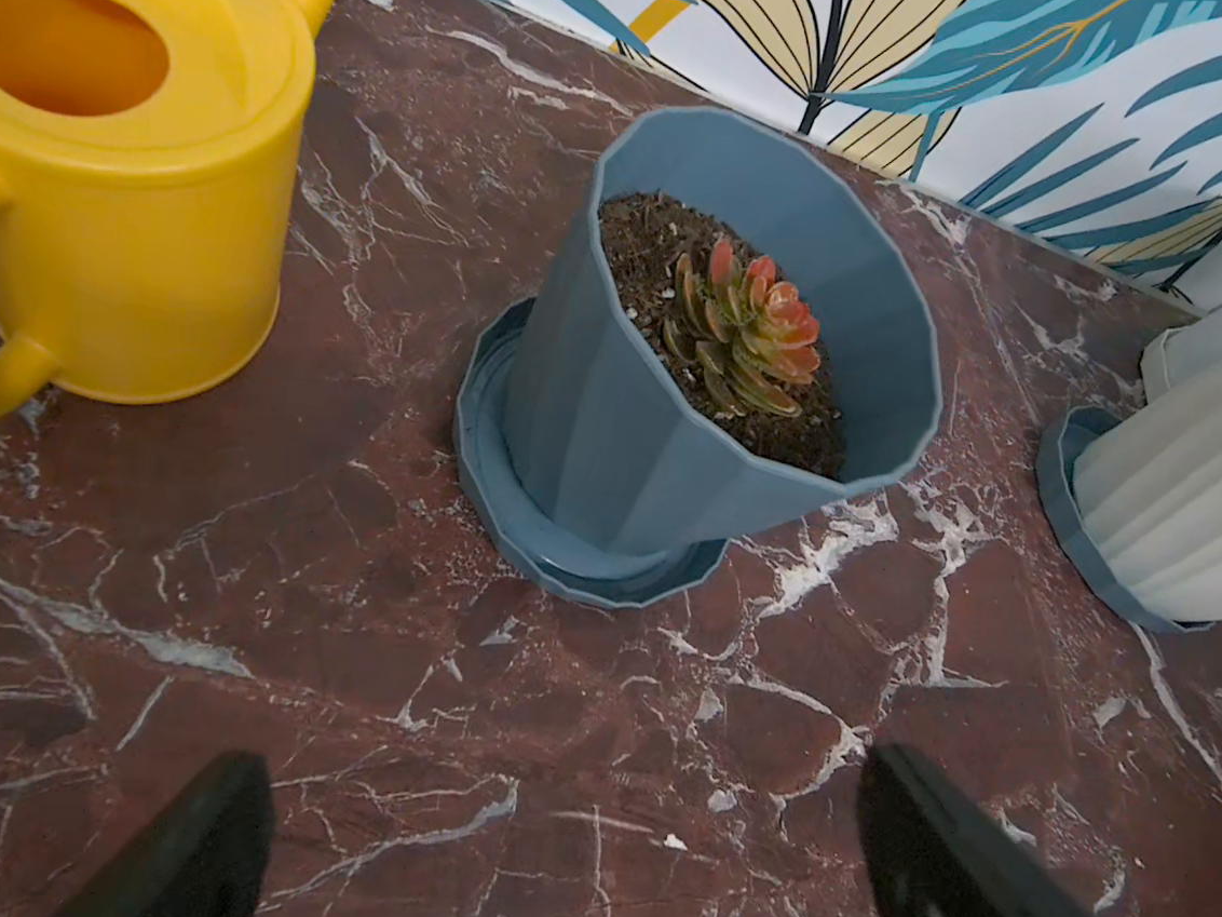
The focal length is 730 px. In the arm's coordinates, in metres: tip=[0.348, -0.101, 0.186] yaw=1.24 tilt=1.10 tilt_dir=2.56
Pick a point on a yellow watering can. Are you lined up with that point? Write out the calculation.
Yellow watering can: pixel (94, 37)
Spot straight below the gripper: (319, 826)
Offset right in the image ≈ -0.107 m
Offset up in the image ≈ 0.163 m
Image right, in the arm's axes = (cos(yaw), sin(yaw)) = (cos(1.24), sin(1.24)) = (0.325, 0.946)
Image up, in the arm's axes = (-sin(yaw), cos(yaw)) = (-0.946, 0.325)
Move = offset right × image right + offset up × image up = -0.107 × (0.325, 0.946) + 0.163 × (-0.946, 0.325) = (-0.189, -0.048) m
Target = tip + move = (0.348, -0.101) + (-0.189, -0.048) = (0.159, -0.149) m
Length of the move = √((-0.189)² + (-0.048)²) = 0.195 m
Lined up (within 0.02 m)? 0.195 ≥ 0.02, so no
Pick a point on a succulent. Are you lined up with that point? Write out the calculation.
Succulent: pixel (742, 325)
Spot straight below the gripper: (319, 826)
Offset right in the image ≈ 0.095 m
Offset up in the image ≈ 0.134 m
Image right, in the arm's axes = (cos(yaw), sin(yaw)) = (cos(1.24), sin(1.24)) = (0.325, 0.946)
Image up, in the arm's axes = (-sin(yaw), cos(yaw)) = (-0.946, 0.325)
Move = offset right × image right + offset up × image up = 0.095 × (0.325, 0.946) + 0.134 × (-0.946, 0.325) = (-0.096, 0.133) m
Target = tip + move = (0.348, -0.101) + (-0.096, 0.133) = (0.252, 0.032) m
Length of the move = √((-0.096)² + 0.133²) = 0.164 m
Lined up (within 0.02 m)? 0.164 ≥ 0.02, so no
